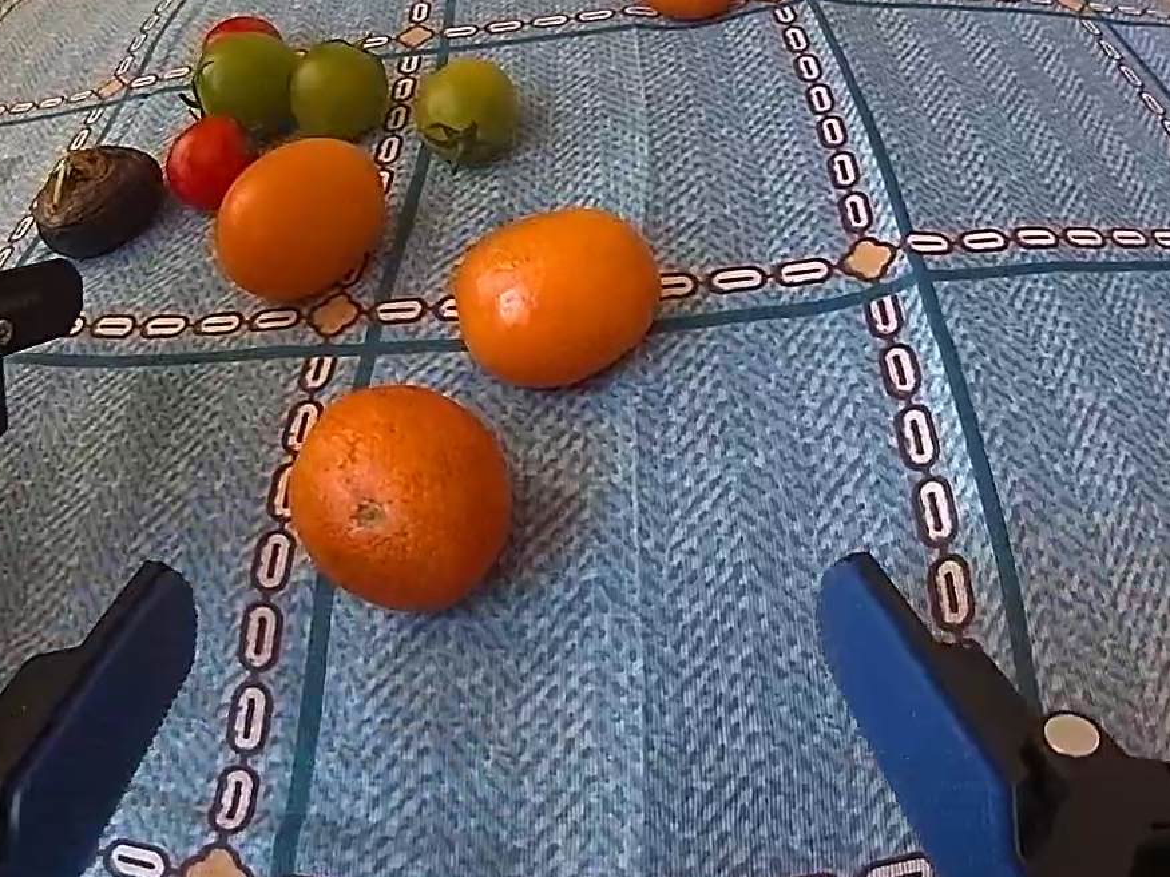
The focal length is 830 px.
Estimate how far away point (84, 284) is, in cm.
21.6
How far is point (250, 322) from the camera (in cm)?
19.8
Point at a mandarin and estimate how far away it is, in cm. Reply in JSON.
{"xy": [397, 477], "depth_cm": 12.7}
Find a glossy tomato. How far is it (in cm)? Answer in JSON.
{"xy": [213, 151], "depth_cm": 21.7}
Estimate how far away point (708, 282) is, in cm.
18.2
